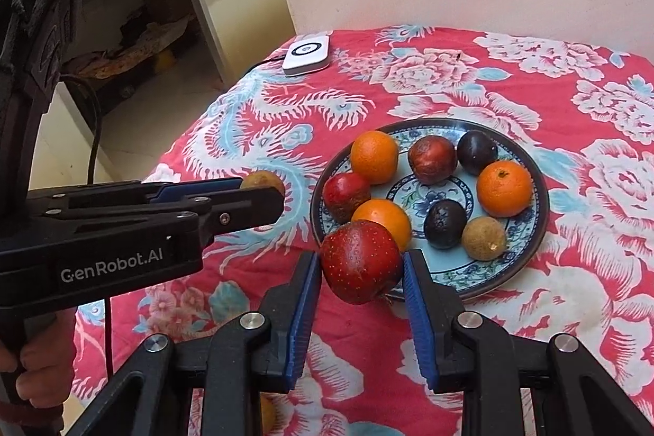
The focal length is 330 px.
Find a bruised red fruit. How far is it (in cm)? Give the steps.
Position in the image: (431, 157)
Opposite edges: (411, 169), (455, 147)
Size in pixels = sqrt((455 - 411)^2 + (169 - 147)^2) = 49 px
Real size ≈ 3.1 cm
Distance = focal length * real size / size in pixels = 330 * 3.1 / 49 = 20.9 cm
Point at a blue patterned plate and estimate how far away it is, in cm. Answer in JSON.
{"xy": [452, 267], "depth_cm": 16.8}
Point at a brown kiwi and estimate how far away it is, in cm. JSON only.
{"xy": [484, 236], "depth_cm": 15.6}
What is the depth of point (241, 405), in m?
0.049
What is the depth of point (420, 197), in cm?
21.0
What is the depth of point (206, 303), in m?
0.178
